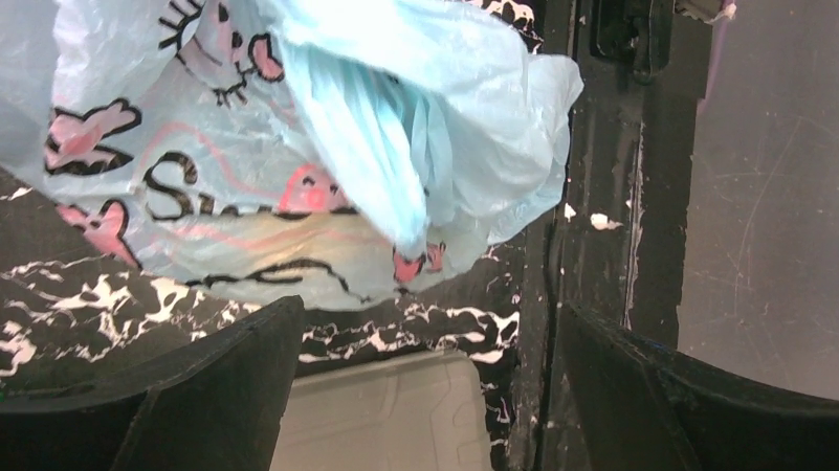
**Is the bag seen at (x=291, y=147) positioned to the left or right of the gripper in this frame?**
Left, that's it.

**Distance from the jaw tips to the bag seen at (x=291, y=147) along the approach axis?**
7.4 cm in the pointing direction.

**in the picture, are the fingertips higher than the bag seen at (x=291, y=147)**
No.

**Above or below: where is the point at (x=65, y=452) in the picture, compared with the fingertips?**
The point at (x=65, y=452) appears below the fingertips in the picture.

